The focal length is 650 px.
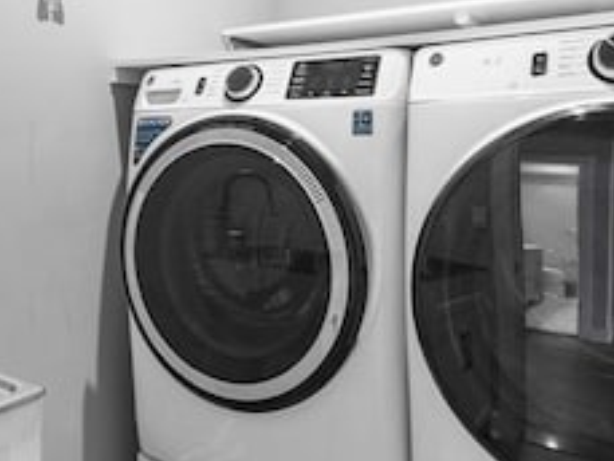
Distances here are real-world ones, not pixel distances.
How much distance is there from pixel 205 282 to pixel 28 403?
606 mm

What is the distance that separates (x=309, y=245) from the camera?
132 centimetres

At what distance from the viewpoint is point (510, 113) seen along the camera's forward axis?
45.3 inches

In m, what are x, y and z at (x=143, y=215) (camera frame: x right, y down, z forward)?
(-0.39, -0.04, 1.48)

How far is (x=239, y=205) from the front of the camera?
141cm

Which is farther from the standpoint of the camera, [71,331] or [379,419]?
[71,331]

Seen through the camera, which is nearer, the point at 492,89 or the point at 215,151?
the point at 492,89

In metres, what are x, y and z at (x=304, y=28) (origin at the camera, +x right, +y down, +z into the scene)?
(-0.02, -0.55, 1.72)

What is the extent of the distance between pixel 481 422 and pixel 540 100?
1.80ft

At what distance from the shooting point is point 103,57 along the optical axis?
1.59 m

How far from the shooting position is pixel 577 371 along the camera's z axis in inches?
46.0

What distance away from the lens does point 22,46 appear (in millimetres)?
1360

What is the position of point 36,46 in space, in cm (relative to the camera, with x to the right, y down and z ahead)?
(-64, -43, 139)

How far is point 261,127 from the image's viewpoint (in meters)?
1.32

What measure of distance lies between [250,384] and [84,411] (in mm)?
542

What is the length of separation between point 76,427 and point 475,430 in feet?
3.17

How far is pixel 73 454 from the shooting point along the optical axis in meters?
1.64

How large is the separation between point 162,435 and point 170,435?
3 cm

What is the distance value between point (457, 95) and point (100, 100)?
2.95 ft

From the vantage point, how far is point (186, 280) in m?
1.47

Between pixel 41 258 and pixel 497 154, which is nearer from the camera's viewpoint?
pixel 497 154
